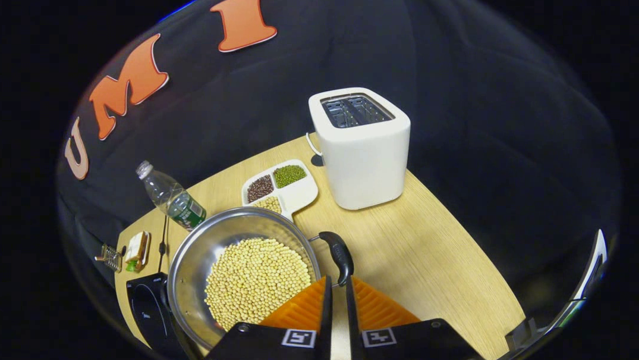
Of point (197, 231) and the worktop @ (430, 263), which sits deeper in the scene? point (197, 231)
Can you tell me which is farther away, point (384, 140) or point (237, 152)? point (237, 152)
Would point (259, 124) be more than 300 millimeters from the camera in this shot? yep
